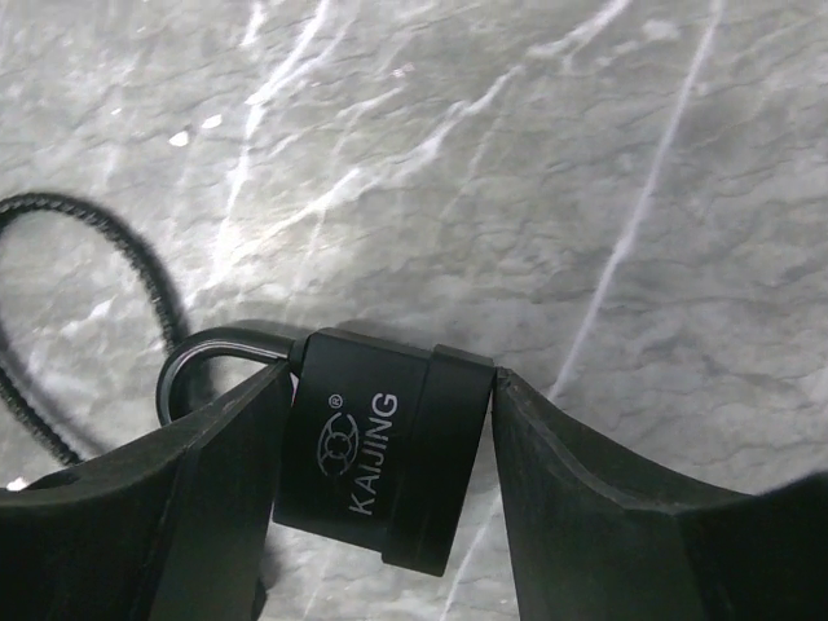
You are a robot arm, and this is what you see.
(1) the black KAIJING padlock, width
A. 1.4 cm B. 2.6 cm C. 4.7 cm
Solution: C
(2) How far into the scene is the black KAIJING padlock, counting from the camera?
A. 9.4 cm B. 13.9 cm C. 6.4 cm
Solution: B
